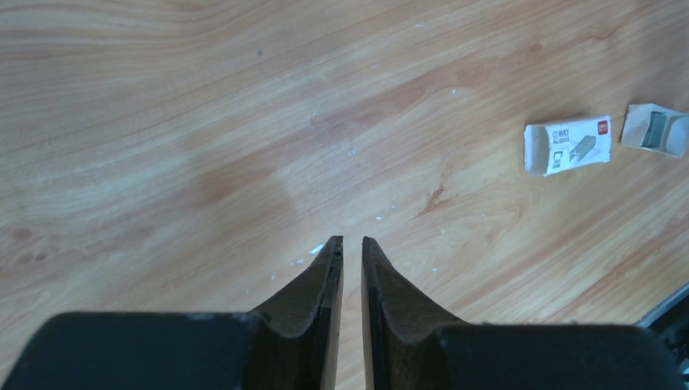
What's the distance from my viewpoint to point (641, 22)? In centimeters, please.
25.2 cm

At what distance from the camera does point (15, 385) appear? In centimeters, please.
3.1 cm

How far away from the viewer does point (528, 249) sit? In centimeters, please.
25.8 cm

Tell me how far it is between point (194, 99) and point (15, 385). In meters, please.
0.153 m

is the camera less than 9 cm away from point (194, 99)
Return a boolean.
false

